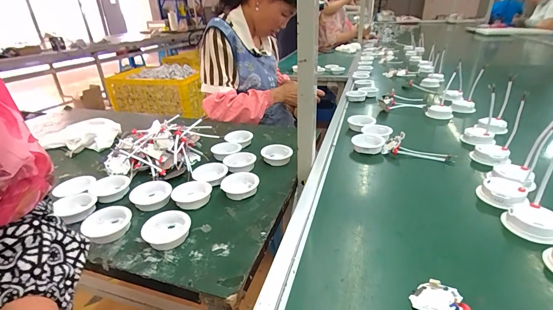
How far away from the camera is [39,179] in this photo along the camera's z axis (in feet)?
0.892

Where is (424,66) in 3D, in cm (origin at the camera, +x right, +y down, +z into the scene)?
(99.7, -60.0, 200.9)

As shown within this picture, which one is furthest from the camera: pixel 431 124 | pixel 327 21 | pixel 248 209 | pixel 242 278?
pixel 327 21

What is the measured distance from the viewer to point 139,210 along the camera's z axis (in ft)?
1.818

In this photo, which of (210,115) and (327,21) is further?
(327,21)

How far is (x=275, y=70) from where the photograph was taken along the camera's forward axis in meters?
1.318

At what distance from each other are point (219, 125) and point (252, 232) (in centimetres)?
53.8

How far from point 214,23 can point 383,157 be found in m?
0.764

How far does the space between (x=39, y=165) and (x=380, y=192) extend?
1.684 feet

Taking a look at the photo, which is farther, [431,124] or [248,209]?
[431,124]

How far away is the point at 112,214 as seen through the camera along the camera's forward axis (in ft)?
1.736

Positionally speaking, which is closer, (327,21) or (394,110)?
(394,110)

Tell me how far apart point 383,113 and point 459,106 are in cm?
27.0

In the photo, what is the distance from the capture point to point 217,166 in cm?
67.2

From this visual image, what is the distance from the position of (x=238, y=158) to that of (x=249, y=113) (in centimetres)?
37.3

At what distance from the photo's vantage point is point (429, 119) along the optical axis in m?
0.949

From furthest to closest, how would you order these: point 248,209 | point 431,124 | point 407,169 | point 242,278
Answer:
point 431,124 > point 407,169 > point 248,209 > point 242,278

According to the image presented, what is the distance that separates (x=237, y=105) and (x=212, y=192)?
1.707 feet

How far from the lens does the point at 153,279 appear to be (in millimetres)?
416

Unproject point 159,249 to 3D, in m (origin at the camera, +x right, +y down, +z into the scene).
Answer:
(-0.185, 0.149, 0.471)

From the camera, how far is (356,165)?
0.666 meters

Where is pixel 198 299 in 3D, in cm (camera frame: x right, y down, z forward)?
(-10.6, 19.5, 40.2)

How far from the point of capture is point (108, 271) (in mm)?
446
